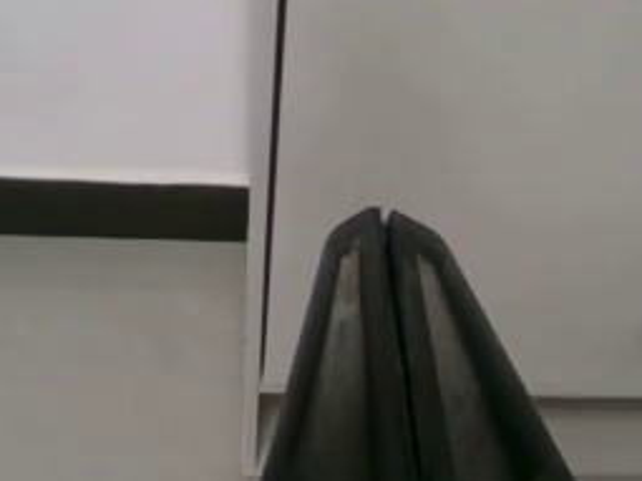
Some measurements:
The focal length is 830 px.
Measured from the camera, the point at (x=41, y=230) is five hundred forty-six millimetres away.
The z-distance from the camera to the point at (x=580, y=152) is two hundred ninety-six millimetres.
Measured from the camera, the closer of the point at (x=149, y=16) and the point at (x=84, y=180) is the point at (x=149, y=16).
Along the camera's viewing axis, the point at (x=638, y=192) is three hundred twelve millimetres out.
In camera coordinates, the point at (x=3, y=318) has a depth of five hundred twenty millimetres.
